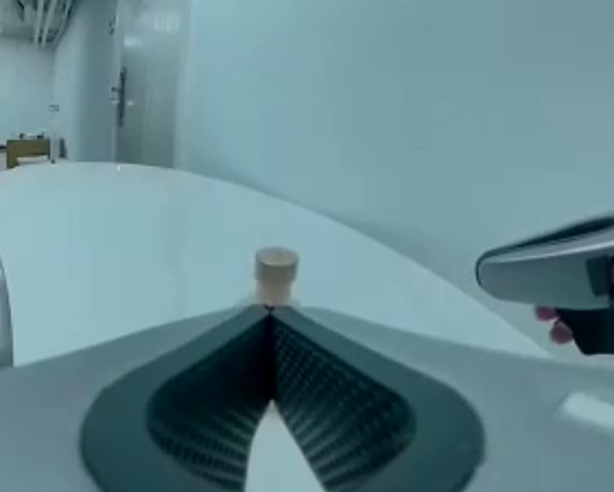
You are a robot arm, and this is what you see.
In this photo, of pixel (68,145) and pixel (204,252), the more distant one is pixel (68,145).
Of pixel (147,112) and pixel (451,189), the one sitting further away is pixel (147,112).
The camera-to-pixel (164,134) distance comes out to 112.4cm.
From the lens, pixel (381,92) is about 51.0cm away.
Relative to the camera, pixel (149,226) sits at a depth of 50.1cm.
